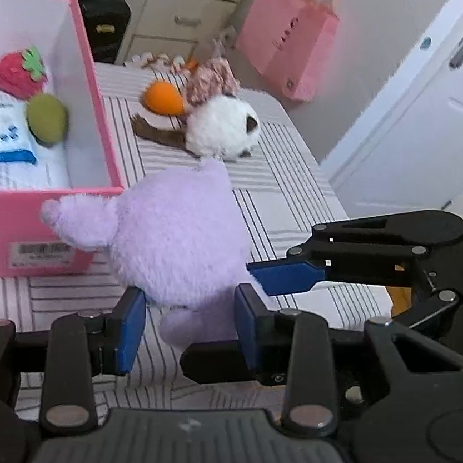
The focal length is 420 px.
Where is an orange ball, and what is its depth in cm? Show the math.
Position in the image: (163, 96)
Endpoints: (155, 114), (176, 87)
Apparent span = sqrt((176 - 155)^2 + (114 - 87)^2) = 34 px
Actual span ≈ 4.2 cm
Distance = focal length * actual span / apparent span = 420 * 4.2 / 34 = 51.9 cm
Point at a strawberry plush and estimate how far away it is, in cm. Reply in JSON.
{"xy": [20, 73], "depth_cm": 40.1}
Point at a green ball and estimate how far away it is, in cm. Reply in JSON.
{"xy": [47, 119], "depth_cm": 38.0}
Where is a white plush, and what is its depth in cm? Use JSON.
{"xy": [221, 128], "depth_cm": 44.7}
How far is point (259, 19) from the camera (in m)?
1.145
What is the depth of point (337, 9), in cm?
98.9
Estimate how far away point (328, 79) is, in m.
1.045
